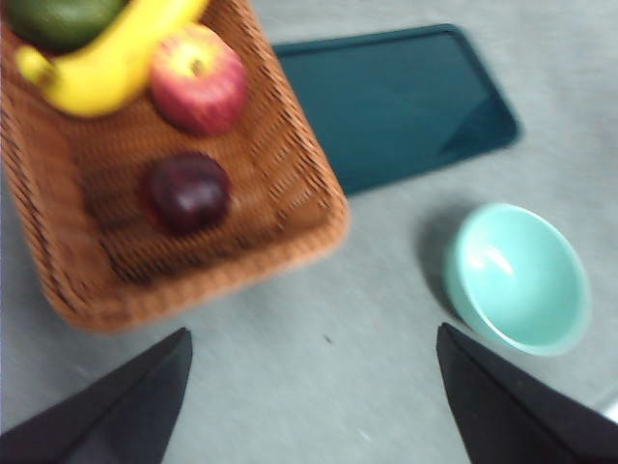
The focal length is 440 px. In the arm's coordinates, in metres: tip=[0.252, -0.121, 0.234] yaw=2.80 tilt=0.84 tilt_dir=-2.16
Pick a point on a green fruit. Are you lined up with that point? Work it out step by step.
Green fruit: at (59, 18)
Going straight down, the gripper lands at: (237, 403)
Gap right in the image: about -0.153 m
Gap up in the image: about 0.245 m
Image right, in the arm's axes = (cos(yaw), sin(yaw)) = (cos(2.80), sin(2.80)) = (-0.942, 0.335)
Image up, in the arm's axes = (-sin(yaw), cos(yaw)) = (-0.335, -0.942)
Move = gap right * image right + gap up * image up = -0.153 * (-0.942, 0.335) + 0.245 * (-0.335, -0.942) = (0.062, -0.282) m
New position = tip + move = (0.252, -0.121) + (0.062, -0.282) = (0.314, -0.403) m
Length of the move = sqrt(0.062^2 + (-0.282)^2) = 0.289 m
Lined up (within 0.02 m)? 0.289 >= 0.02, so no
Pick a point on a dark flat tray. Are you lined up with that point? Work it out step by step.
Dark flat tray: at (396, 101)
Going straight down, the gripper lands at: (237, 403)
Gap right in the image: about 0.137 m
Gap up in the image: about 0.290 m
Image right, in the arm's axes = (cos(yaw), sin(yaw)) = (cos(2.80), sin(2.80)) = (-0.942, 0.335)
Image up, in the arm's axes = (-sin(yaw), cos(yaw)) = (-0.335, -0.942)
Move = gap right * image right + gap up * image up = 0.137 * (-0.942, 0.335) + 0.290 * (-0.335, -0.942) = (-0.226, -0.227) m
New position = tip + move = (0.252, -0.121) + (-0.226, -0.227) = (0.026, -0.348) m
Length of the move = sqrt((-0.226)^2 + (-0.227)^2) = 0.320 m
Lined up (within 0.02 m)? 0.320 >= 0.02, so no
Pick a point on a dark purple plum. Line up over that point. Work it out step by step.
Dark purple plum: at (187, 191)
Going straight down, the gripper lands at: (237, 403)
Gap right in the image: about -0.050 m
Gap up in the image: about 0.119 m
Image right, in the arm's axes = (cos(yaw), sin(yaw)) = (cos(2.80), sin(2.80)) = (-0.942, 0.335)
Image up, in the arm's axes = (-sin(yaw), cos(yaw)) = (-0.335, -0.942)
Move = gap right * image right + gap up * image up = -0.050 * (-0.942, 0.335) + 0.119 * (-0.335, -0.942) = (0.007, -0.129) m
New position = tip + move = (0.252, -0.121) + (0.007, -0.129) = (0.259, -0.250) m
Length of the move = sqrt(0.007^2 + (-0.129)^2) = 0.129 m
Lined up already (within 0.02 m)? 0.129 >= 0.02, so no
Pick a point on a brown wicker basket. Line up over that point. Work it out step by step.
Brown wicker basket: at (298, 183)
Going straight down, the gripper lands at: (237, 403)
Gap right in the image: about 0.029 m
Gap up in the image: about 0.155 m
Image right, in the arm's axes = (cos(yaw), sin(yaw)) = (cos(2.80), sin(2.80)) = (-0.942, 0.335)
Image up, in the arm's axes = (-sin(yaw), cos(yaw)) = (-0.335, -0.942)
Move = gap right * image right + gap up * image up = 0.029 * (-0.942, 0.335) + 0.155 * (-0.335, -0.942) = (-0.079, -0.136) m
New position = tip + move = (0.252, -0.121) + (-0.079, -0.136) = (0.173, -0.257) m
Length of the move = sqrt((-0.079)^2 + (-0.136)^2) = 0.157 m
Lined up already (within 0.02 m)? 0.157 >= 0.02, so no
